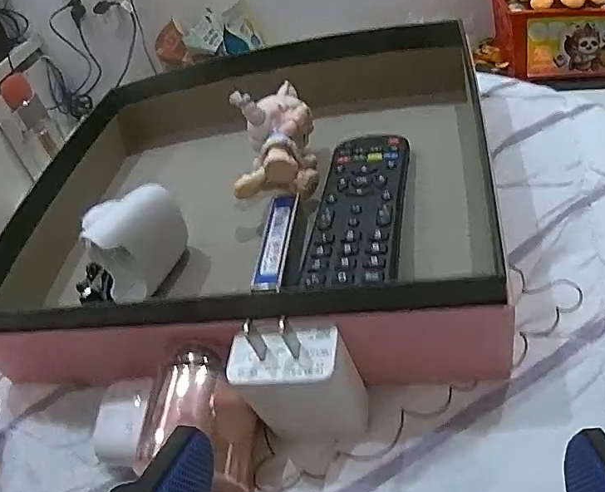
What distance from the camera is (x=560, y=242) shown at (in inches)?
8.88

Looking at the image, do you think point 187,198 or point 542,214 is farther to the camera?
point 187,198

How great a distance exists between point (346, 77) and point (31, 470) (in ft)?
1.044

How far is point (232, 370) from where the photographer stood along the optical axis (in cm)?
17.6

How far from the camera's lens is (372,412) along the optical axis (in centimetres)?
19.6

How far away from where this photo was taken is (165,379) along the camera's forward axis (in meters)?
0.196

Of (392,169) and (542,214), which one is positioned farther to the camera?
(392,169)

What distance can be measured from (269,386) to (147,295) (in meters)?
0.124

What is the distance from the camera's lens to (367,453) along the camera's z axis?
0.601ft

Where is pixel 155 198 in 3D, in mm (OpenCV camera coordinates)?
(-79, -26, 267)

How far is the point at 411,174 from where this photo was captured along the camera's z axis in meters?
0.291

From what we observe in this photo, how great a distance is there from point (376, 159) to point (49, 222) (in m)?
0.222

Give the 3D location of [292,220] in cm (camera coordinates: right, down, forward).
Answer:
(-0.5, -1.3, 25.9)

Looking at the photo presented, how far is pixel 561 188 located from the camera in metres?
0.251

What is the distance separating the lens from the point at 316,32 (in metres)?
1.154

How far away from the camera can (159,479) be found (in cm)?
9.2

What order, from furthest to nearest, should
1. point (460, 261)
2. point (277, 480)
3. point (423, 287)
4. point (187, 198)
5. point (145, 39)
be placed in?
point (145, 39) > point (187, 198) > point (460, 261) > point (277, 480) > point (423, 287)

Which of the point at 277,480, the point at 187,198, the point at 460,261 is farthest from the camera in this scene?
the point at 187,198

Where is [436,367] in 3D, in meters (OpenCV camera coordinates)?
(0.051, 0.047, 0.190)

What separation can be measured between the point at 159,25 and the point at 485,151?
1182 millimetres

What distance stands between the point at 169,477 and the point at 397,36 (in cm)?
31.7

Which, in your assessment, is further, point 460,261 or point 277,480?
point 460,261

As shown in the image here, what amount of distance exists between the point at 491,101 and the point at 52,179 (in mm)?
309
